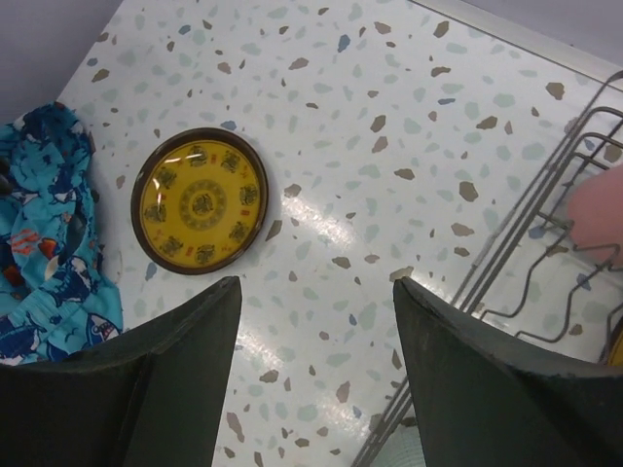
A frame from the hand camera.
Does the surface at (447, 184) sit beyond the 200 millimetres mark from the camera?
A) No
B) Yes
B
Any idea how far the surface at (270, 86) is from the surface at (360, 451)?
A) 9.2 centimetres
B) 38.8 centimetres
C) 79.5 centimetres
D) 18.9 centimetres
B
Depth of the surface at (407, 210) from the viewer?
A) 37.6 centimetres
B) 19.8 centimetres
A
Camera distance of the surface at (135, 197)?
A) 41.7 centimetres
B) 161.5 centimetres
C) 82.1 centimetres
A
